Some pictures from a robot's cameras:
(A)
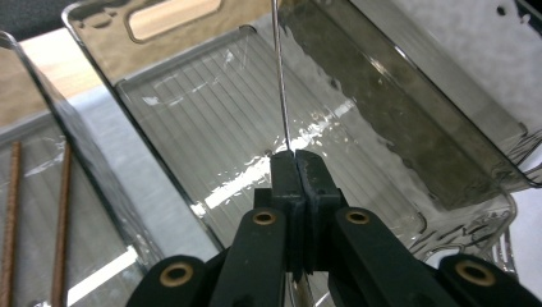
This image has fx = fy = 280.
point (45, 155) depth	0.21 meters
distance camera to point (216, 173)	0.22 meters
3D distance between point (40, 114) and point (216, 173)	0.15 meters
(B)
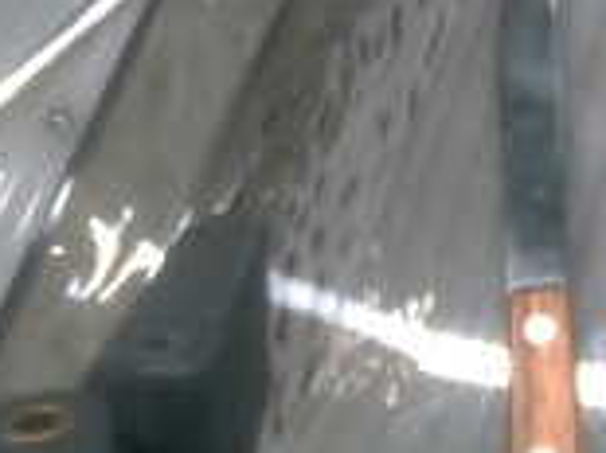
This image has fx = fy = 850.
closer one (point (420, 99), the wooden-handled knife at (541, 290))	the wooden-handled knife at (541, 290)
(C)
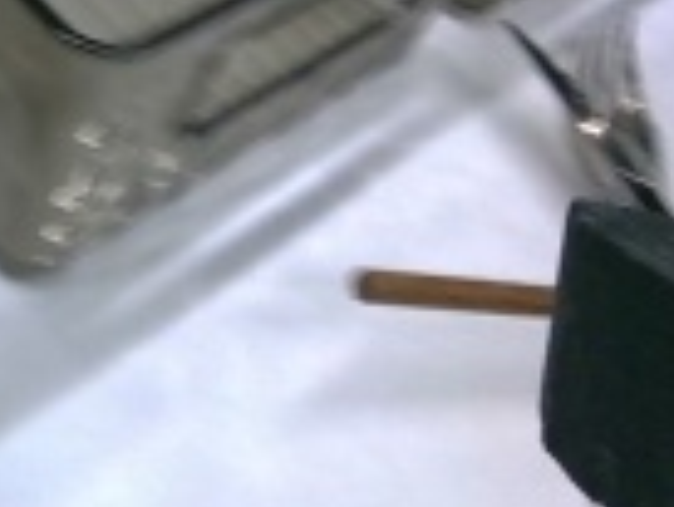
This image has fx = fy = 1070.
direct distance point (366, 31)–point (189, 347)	0.09 meters
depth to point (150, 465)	0.22 meters
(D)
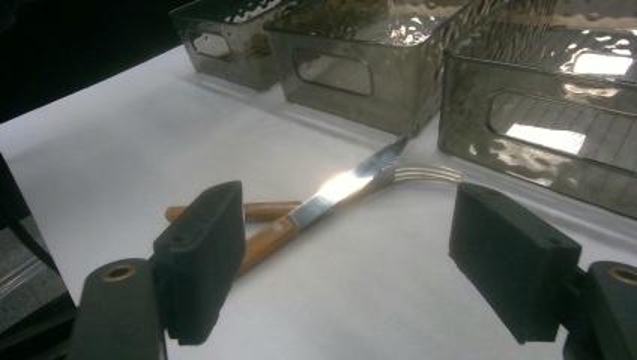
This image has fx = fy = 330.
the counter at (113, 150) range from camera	0.33 meters
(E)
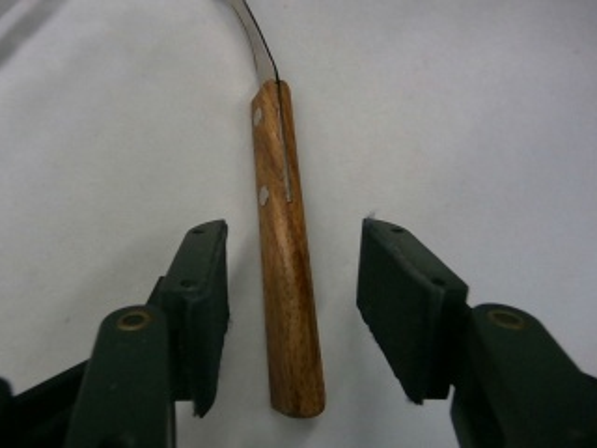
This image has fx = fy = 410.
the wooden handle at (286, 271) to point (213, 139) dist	0.05 meters
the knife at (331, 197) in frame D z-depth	0.21 meters
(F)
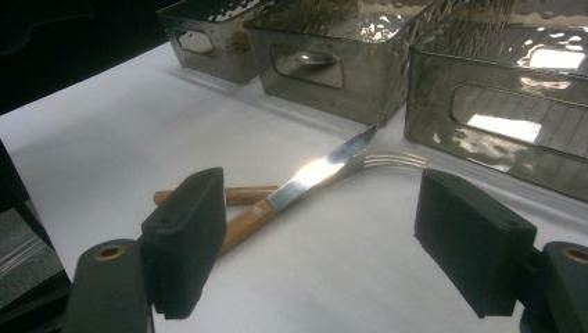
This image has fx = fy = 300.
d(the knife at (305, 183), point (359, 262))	0.06 meters
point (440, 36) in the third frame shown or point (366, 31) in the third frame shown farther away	point (440, 36) in the third frame shown
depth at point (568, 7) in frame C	0.36 meters
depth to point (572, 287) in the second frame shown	0.18 meters
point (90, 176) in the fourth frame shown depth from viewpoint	0.30 meters
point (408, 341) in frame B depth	0.19 meters
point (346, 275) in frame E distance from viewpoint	0.13 meters
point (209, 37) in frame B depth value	0.17 meters
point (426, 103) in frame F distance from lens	0.21 meters
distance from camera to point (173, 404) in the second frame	0.07 meters
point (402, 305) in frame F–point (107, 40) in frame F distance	0.62 meters
